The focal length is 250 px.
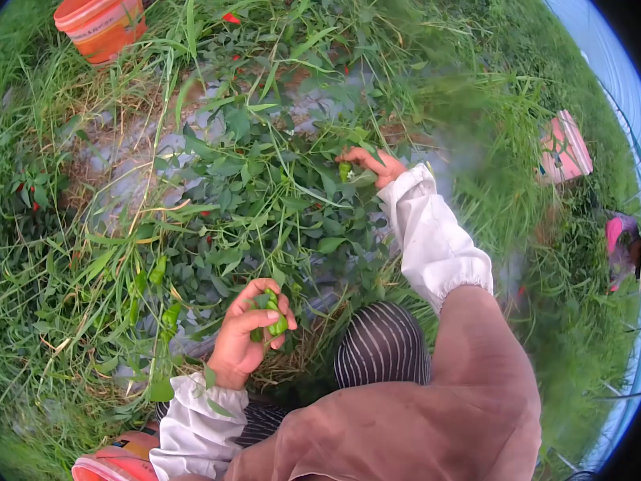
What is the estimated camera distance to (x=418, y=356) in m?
0.309

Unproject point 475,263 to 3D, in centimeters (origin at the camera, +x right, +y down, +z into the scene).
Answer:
(22.1, 3.1, 29.8)

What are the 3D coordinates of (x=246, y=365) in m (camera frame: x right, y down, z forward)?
(-0.098, 0.171, 0.294)

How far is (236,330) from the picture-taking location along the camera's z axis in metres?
0.273

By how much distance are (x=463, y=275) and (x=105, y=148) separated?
907mm

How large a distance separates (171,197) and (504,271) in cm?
114.1

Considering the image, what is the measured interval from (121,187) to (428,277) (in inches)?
29.37

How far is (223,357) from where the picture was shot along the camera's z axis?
279 millimetres

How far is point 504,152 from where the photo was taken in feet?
2.054

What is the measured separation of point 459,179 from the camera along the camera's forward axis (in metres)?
0.684

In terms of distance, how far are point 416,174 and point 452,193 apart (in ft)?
1.303

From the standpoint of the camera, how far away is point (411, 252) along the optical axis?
0.399 m

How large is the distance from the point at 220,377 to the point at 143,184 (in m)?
0.524

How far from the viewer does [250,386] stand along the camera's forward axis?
587 mm

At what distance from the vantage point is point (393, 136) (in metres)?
0.676

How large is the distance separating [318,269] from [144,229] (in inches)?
15.18

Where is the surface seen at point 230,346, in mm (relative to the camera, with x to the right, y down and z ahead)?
(-111, 134, 276)

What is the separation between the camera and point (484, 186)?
66.3 cm
